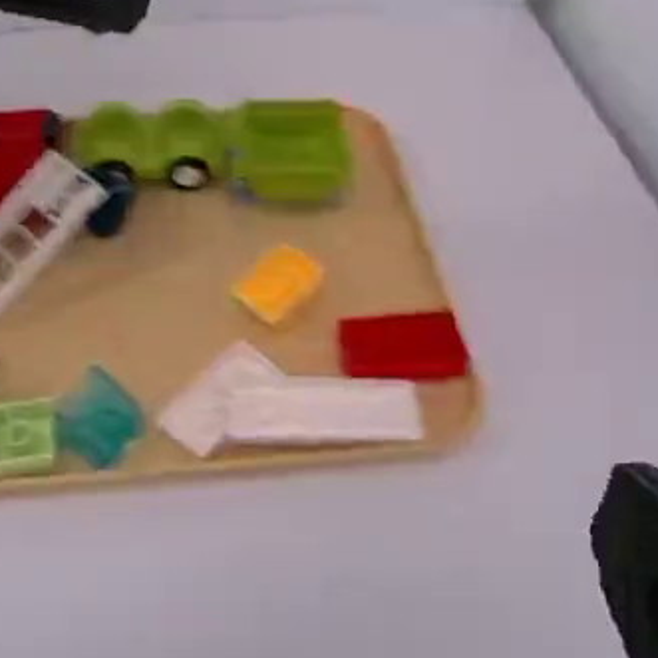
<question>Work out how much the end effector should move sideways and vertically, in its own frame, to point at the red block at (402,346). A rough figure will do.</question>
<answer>right by 9 cm; down by 16 cm</answer>
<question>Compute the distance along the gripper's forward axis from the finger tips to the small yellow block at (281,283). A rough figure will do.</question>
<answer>31 cm</answer>
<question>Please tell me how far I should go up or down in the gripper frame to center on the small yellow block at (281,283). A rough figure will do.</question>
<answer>down by 15 cm</answer>
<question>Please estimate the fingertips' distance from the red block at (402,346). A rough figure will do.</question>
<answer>33 cm</answer>
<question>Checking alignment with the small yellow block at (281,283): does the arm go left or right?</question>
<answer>right</answer>
